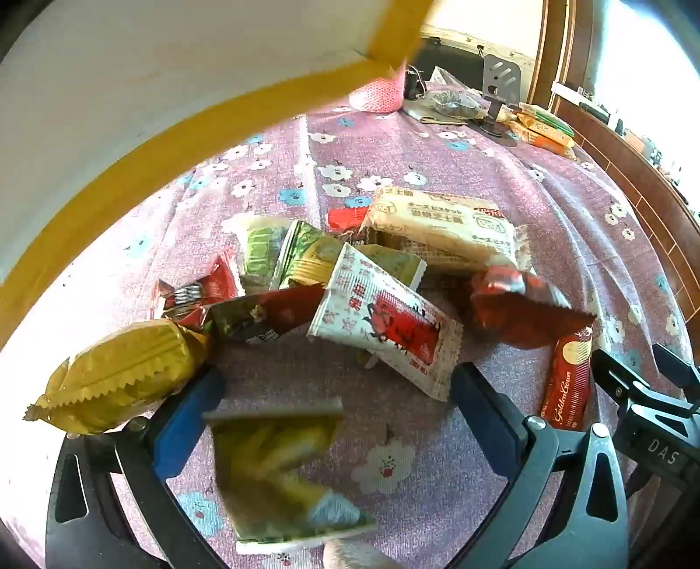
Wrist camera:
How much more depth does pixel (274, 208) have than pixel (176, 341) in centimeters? 9.7
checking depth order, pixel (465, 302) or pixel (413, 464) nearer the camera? pixel (413, 464)
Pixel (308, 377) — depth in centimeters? 11.1
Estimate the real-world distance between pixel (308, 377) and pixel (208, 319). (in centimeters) 4.8
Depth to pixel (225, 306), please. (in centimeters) 10.0
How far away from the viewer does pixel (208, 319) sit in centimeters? 9.9
